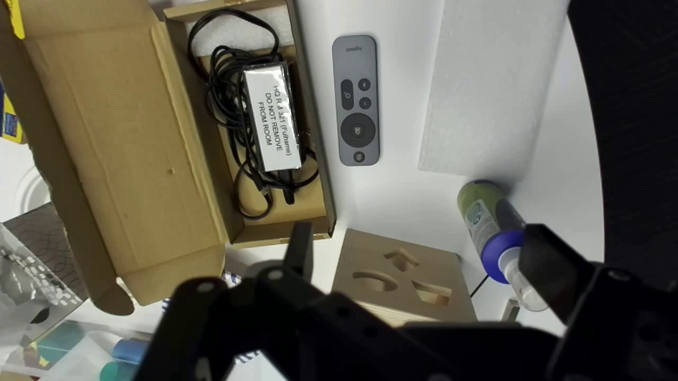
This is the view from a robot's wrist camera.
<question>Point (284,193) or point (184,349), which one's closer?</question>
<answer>That would be point (184,349).</answer>
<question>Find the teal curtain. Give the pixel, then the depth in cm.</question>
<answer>No teal curtain in view, so I can't say.</answer>
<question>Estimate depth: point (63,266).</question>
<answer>Roughly 41.0 cm.</answer>
